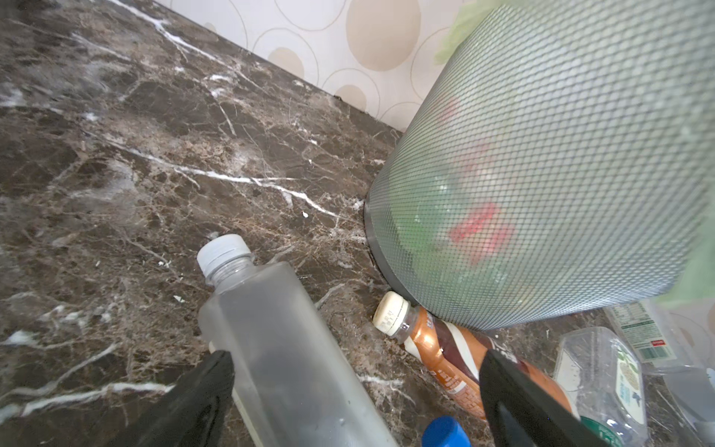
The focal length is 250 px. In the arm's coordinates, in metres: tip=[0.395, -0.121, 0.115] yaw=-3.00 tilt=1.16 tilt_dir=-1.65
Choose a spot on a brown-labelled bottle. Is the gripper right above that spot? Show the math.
Brown-labelled bottle: pixel (450, 348)
Where the gripper would land: (309, 384)
Gap right in the picture ≈ 0.117 m
Gap up in the picture ≈ 0.028 m
Picture right, in the arm's axes = (cos(yaw), sin(yaw)) = (cos(-3.00), sin(-3.00)) = (-0.990, -0.141)
Picture up, in the arm's axes = (-sin(yaw), cos(yaw)) = (0.141, -0.990)
Move = gap right × picture right + gap up × picture up = 0.117 × (-0.990, -0.141) + 0.028 × (0.141, -0.990) = (-0.112, -0.044) m
Goal = tip + move = (0.395, -0.121) + (-0.112, -0.044) = (0.283, -0.165) m
Distance to move = √((-0.112)² + (-0.044)²) = 0.120 m
Lined up (within 0.02 m)? 0.120 ≥ 0.02, so no
